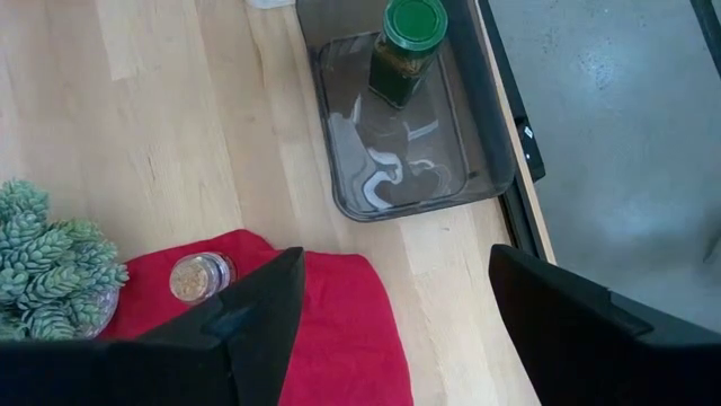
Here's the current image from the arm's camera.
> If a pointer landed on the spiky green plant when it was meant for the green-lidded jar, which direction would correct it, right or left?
Right
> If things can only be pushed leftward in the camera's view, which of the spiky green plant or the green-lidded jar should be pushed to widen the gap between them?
The spiky green plant
